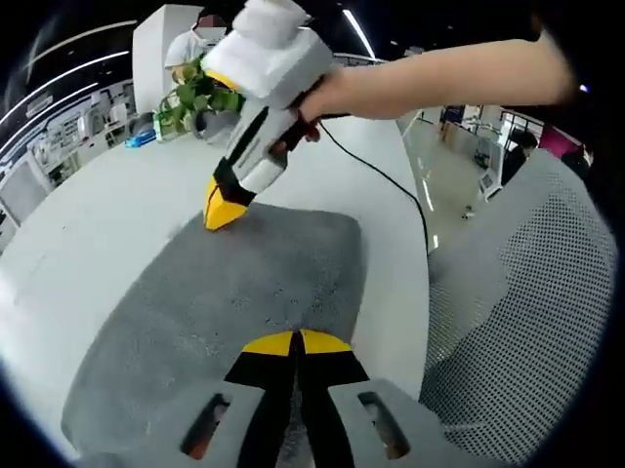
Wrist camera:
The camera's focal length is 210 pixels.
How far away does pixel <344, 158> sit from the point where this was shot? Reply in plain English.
Roughly 15.7 inches.

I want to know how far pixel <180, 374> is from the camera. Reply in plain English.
Depth: 3.7 inches.

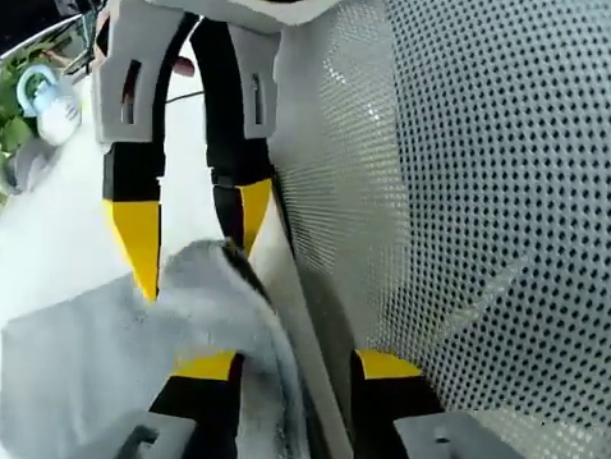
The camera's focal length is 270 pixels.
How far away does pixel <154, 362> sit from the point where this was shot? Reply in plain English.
Roughly 5.2 inches.

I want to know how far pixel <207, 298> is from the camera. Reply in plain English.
Depth: 5.6 inches.

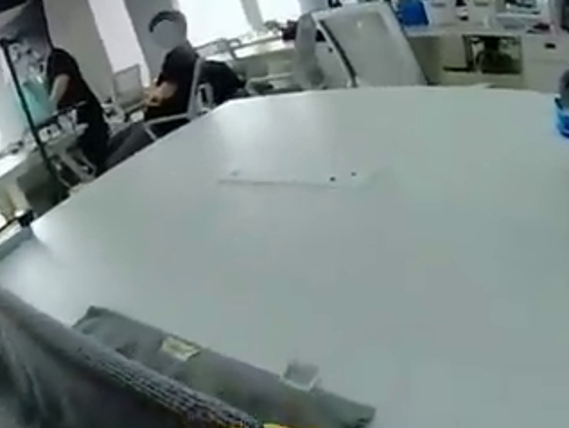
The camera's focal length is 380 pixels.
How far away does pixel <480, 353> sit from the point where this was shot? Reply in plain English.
Roughly 10.2 inches.

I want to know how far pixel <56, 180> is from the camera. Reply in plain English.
Depth: 78.1 inches.

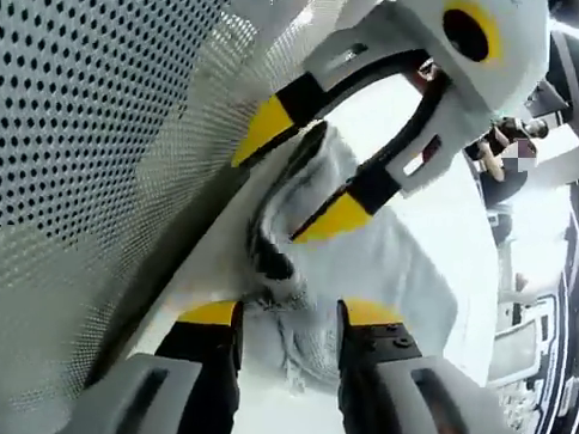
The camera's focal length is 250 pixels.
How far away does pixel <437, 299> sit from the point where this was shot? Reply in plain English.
Roughly 12.0 inches.

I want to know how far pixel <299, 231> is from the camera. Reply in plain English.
Depth: 5.7 inches.

